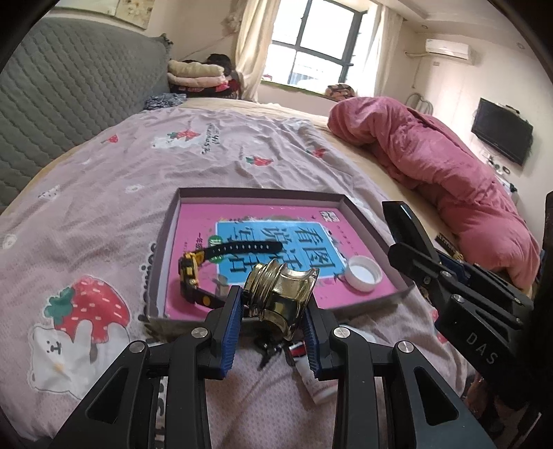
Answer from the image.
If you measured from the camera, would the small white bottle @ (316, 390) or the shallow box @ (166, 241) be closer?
small white bottle
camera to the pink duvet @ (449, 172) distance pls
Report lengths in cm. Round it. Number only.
43
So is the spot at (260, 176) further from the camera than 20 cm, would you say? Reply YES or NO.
YES
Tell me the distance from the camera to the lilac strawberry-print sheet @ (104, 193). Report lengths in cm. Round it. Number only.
29
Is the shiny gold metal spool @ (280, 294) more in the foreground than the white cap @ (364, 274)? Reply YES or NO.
YES
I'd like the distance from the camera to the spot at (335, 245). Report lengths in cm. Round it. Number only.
31
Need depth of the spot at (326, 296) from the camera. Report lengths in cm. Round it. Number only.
23
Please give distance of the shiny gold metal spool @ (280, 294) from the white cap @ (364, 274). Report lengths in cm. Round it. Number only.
20
